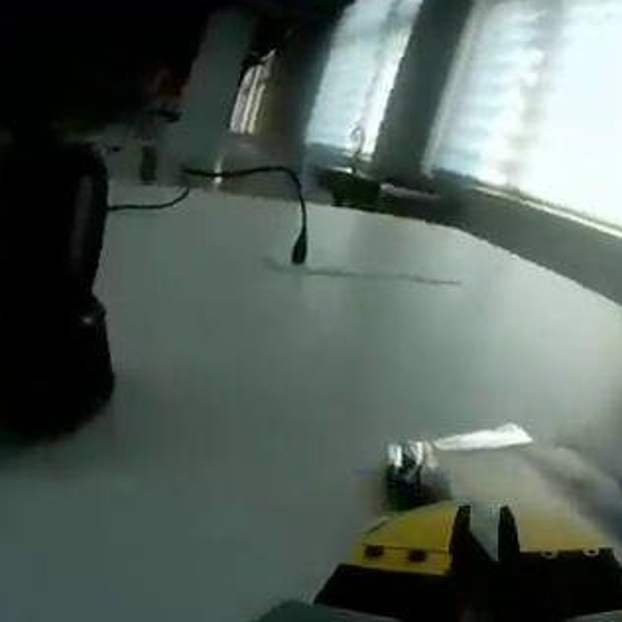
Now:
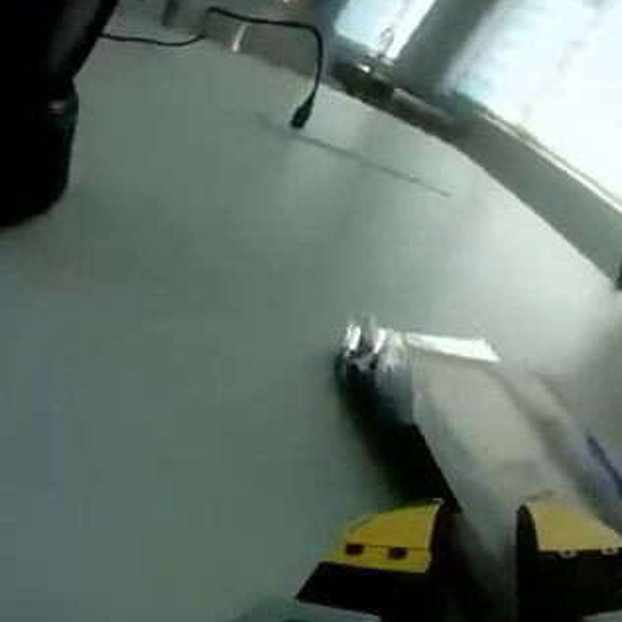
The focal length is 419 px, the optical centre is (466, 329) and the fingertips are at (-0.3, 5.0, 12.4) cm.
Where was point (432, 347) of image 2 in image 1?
[467, 445]
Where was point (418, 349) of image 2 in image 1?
[452, 450]
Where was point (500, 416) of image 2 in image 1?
[533, 490]
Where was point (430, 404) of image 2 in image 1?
[467, 495]
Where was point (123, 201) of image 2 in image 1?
[167, 381]
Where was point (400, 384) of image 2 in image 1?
[439, 484]
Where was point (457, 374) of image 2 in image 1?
[491, 463]
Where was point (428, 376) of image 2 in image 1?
[462, 471]
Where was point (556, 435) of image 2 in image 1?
[588, 494]
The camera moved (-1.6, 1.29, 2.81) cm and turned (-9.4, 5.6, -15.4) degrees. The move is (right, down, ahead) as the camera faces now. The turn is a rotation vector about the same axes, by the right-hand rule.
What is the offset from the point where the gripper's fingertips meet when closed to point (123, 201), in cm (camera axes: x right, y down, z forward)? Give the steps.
Same point in image 1: (167, 381)
Lens distortion: too large to triangulate
Depth by eye ≈ 15.6 cm
Right of the camera ≈ -18.0 cm
Down from the camera ≈ -6.7 cm
Offset = (right, down, depth) - fingertips = (-18.0, -6.7, 15.6) - (-0.3, 5.0, 12.4) = (-17.7, -11.7, 3.2) cm
Between the fingers? no
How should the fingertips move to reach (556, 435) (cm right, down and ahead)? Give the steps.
Same point in image 1: (588, 494)
Lens distortion: too large to triangulate
Depth by eye ≈ 20.3 cm
Right of the camera ≈ 4.5 cm
Down from the camera ≈ 5.4 cm
Offset = (right, down, depth) - fingertips = (4.5, 5.4, 20.3) - (-0.3, 5.0, 12.4) = (4.8, 0.4, 7.9) cm
Between the fingers? no
